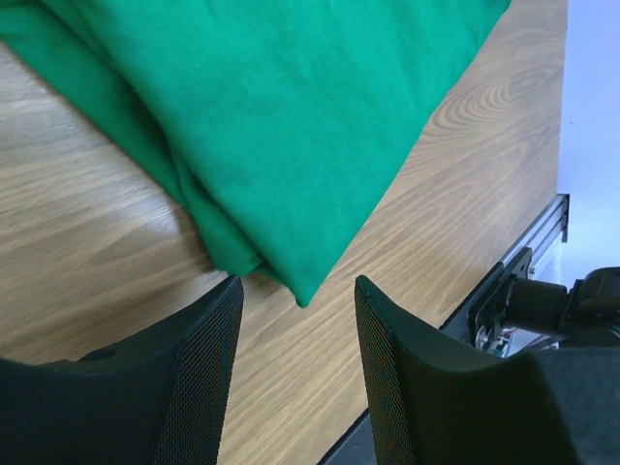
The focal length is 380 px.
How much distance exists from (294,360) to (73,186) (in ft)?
0.472

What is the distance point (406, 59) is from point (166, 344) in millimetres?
177

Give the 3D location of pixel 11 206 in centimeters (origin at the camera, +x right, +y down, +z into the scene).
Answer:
(-9.2, -0.9, 11.4)

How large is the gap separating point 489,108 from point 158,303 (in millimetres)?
361

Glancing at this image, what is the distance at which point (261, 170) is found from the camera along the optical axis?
0.147 m

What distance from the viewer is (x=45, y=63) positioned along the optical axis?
11.2cm

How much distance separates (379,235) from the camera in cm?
26.2

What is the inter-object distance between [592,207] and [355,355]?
1.971 ft

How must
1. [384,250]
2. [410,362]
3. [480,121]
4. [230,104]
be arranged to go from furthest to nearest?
[480,121] → [384,250] → [230,104] → [410,362]

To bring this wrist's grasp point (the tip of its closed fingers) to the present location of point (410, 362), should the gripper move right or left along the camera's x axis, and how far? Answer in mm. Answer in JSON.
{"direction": "right", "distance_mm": 24}

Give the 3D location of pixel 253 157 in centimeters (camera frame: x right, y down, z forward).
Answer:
(-2.2, -3.0, 14.3)

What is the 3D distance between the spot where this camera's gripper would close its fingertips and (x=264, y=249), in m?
0.021

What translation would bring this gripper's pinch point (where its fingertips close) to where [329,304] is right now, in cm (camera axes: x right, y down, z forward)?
(1.7, 2.2, 8.3)

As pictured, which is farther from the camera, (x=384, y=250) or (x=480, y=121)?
(x=480, y=121)

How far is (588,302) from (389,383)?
0.404 metres

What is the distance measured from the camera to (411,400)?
0.062 metres

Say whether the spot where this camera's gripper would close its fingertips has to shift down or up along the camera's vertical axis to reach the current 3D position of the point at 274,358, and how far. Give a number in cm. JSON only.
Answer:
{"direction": "down", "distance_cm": 4.7}

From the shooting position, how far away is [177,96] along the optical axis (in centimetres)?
11.7

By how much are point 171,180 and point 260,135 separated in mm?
38

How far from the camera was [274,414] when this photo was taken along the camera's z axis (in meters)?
0.209

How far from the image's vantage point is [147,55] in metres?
0.109

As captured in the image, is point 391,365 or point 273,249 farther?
point 273,249

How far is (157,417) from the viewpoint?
0.224ft

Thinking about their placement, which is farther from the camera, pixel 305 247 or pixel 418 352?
pixel 305 247

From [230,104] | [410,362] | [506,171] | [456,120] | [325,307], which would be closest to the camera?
[410,362]

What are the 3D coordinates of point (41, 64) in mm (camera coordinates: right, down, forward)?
(-81, -51, 112)

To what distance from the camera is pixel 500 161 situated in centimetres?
41.5
